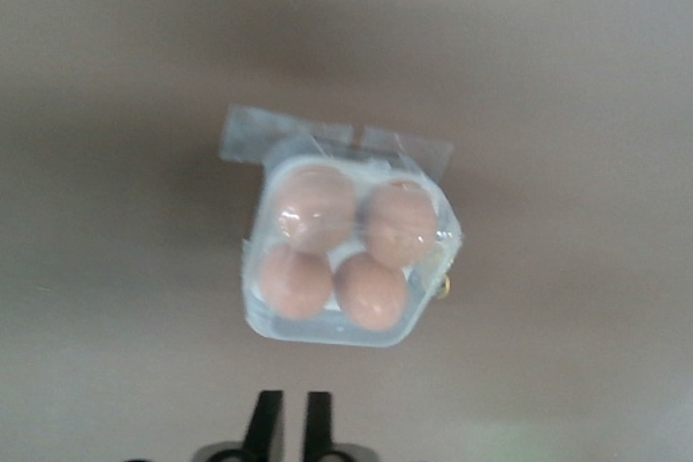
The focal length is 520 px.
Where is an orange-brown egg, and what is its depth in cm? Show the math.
Position in the image: (370, 288)
Edges: (336, 276), (403, 310)
Size in pixels = √((403 - 336)² + (310 - 276)²) = 75 px
Physical size ≈ 4.0 cm
Depth = focal length × physical size / size in pixels = 520 × 4.0 / 75 = 27.7 cm
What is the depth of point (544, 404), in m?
0.493
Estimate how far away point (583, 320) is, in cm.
42.8
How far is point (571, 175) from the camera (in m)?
0.335
